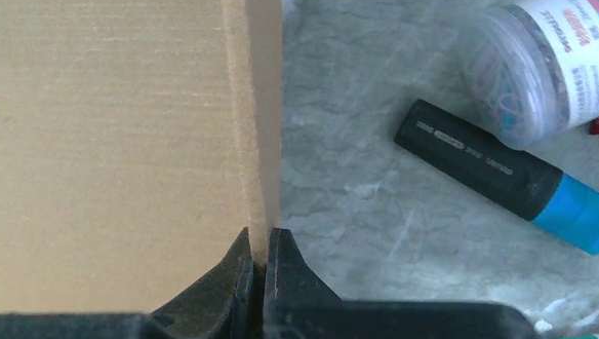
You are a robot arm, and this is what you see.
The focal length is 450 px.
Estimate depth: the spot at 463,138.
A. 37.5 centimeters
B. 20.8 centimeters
B.
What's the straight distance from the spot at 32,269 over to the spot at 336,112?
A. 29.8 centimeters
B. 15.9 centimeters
B.
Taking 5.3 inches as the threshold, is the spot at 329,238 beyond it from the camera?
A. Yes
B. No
A.
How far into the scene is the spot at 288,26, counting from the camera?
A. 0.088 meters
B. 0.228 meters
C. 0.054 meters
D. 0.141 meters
B.
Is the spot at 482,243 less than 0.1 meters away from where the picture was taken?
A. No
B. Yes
A.
